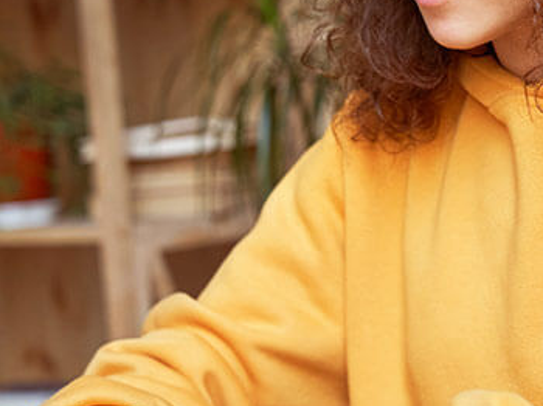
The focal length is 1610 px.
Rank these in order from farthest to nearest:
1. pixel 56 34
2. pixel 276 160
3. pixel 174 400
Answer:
pixel 56 34
pixel 276 160
pixel 174 400

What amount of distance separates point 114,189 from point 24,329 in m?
0.84

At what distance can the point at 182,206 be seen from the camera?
2.83 m

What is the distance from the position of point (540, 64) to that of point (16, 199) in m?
1.86

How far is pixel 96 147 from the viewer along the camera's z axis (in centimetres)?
277

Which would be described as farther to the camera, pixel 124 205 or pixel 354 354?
pixel 124 205

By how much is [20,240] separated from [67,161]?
208 millimetres

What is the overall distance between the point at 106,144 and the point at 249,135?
0.83 feet

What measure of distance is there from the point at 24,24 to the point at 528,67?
225 centimetres

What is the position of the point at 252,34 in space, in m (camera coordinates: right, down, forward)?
(-0.03, -0.28, 2.72)

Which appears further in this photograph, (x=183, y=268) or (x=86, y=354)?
(x=86, y=354)

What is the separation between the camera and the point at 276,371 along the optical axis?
1.41m

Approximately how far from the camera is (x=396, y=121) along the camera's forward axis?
1398mm

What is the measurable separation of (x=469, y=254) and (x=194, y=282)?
5.05 feet

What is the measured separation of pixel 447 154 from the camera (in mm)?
1388

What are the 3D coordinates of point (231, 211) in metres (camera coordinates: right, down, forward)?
(-0.07, 0.02, 2.84)

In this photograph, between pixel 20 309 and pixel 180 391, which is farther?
pixel 20 309

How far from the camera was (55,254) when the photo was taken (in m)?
3.45

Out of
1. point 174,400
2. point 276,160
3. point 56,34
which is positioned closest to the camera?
point 174,400

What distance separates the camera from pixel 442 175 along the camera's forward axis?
1382 mm

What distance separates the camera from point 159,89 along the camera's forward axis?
318cm

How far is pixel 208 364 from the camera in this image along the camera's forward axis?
4.39 feet

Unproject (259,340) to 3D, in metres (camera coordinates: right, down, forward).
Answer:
(-0.01, 0.12, 1.39)
